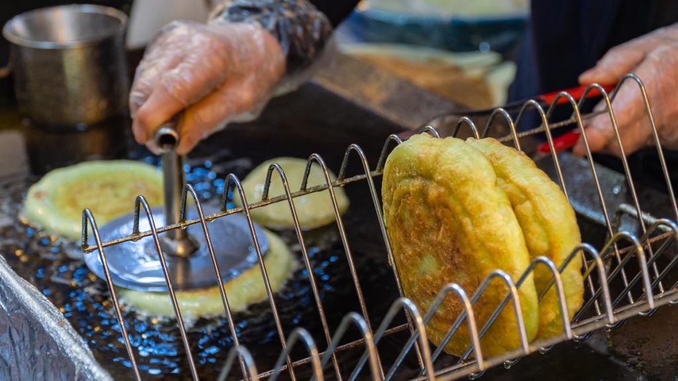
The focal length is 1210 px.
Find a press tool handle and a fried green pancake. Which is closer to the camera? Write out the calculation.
Press tool handle: at (172, 188), depth: about 74.2 cm
Fried green pancake: at (455, 239), depth: about 57.5 cm
Compare the depths: 57.5 < 74.2
Answer: fried green pancake
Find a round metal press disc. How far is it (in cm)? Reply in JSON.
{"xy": [181, 270], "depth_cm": 75.0}
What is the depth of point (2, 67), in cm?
100.1
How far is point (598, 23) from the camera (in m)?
0.860
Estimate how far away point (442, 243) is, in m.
0.584
